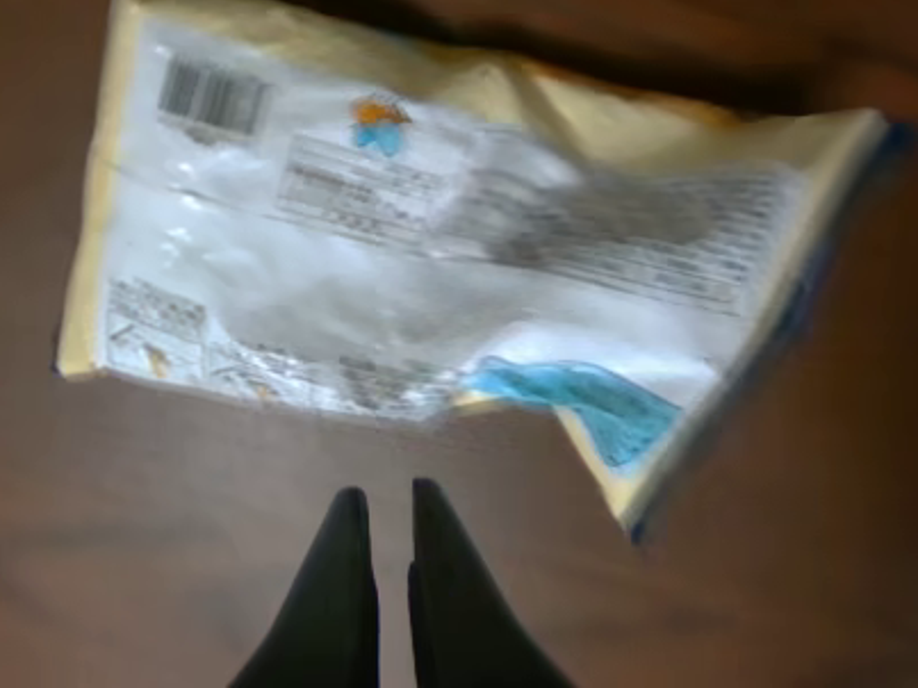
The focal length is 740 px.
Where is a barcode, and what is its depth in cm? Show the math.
Location: (210, 96)
Opposite edges: (205, 123), (221, 68)
Size in the image = √((221 − 205)² + (123 − 68)²) = 57 px
True size ≈ 1.5 cm
Depth = focal length × true size ÷ size in the image = 740 × 1.5 ÷ 57 = 19.5 cm
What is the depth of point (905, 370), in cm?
24.2
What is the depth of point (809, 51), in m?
0.21
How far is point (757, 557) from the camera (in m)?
0.27
